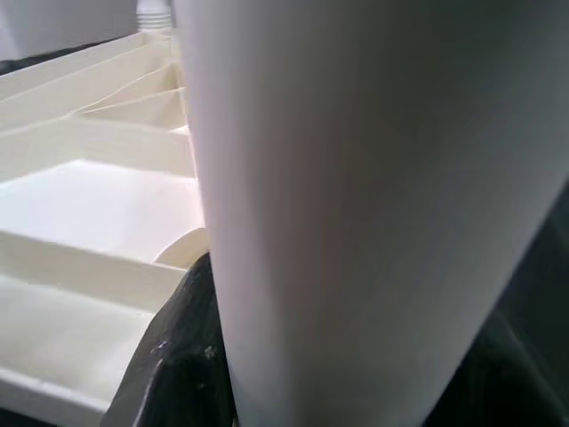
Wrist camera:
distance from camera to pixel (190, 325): 2.3 inches
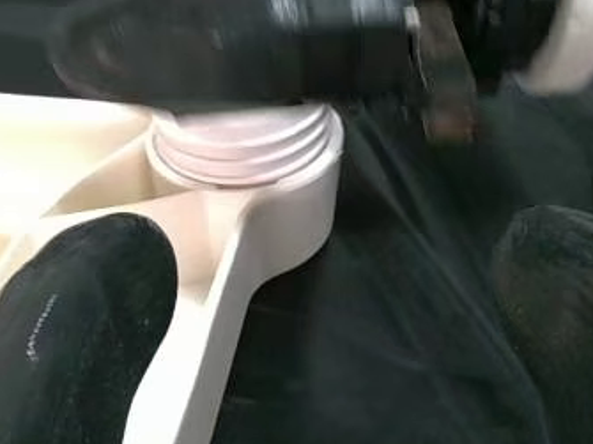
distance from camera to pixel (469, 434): 6.9 inches
